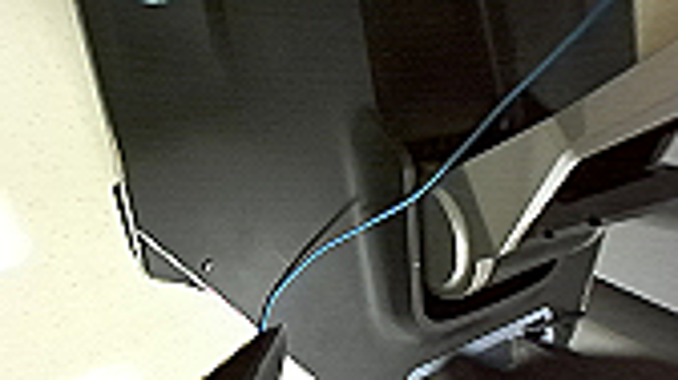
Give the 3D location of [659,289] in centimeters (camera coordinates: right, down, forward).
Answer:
(66.3, 20.4, 75.6)

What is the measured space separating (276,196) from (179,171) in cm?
8.1

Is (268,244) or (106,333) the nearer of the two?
(268,244)

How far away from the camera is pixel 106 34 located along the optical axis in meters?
0.271

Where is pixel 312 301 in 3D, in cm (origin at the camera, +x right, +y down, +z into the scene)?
(-2.4, 10.1, 33.3)

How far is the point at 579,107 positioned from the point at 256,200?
9.51 inches

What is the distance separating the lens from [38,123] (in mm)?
487

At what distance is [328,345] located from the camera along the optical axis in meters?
0.342

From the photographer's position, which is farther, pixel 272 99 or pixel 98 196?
pixel 98 196

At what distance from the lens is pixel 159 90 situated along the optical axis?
0.287m

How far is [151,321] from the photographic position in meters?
0.585

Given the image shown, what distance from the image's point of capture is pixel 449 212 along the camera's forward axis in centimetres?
29.6

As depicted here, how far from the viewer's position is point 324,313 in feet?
1.108

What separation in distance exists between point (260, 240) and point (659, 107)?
0.279m

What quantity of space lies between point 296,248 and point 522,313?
0.305 m

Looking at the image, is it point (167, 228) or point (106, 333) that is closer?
point (167, 228)

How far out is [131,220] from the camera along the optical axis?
28.5cm

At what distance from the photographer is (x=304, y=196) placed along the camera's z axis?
12.83 inches

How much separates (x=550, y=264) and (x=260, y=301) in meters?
0.330

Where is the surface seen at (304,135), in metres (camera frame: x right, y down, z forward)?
(-0.030, -0.048, 0.323)

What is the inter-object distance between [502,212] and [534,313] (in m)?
0.263
